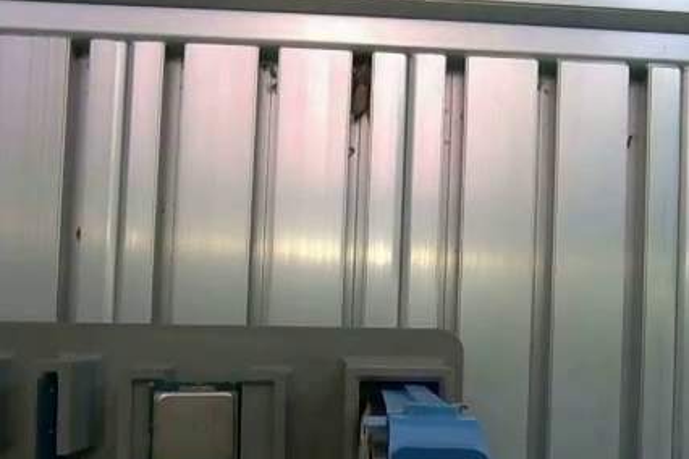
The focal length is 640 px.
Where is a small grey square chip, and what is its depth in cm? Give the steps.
Position in the image: (194, 421)
Opposite edges: (152, 429), (235, 429)
Apparent size = 235 − 152 = 83 px
True size ≈ 3.1 cm
Distance = focal length × true size ÷ apparent size = 640 × 3.1 ÷ 83 = 23.9 cm
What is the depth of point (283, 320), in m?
0.269
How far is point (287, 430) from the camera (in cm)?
25.9
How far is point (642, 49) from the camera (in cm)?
27.7
